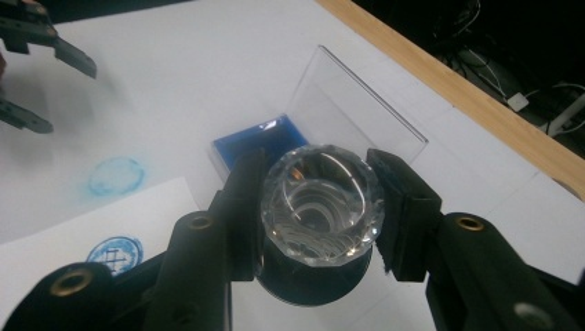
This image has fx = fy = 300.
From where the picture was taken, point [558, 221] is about 0.29m away.
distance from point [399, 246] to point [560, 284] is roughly 0.03m
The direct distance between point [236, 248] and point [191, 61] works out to 0.38m.
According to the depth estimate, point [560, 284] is 0.06m from the camera.
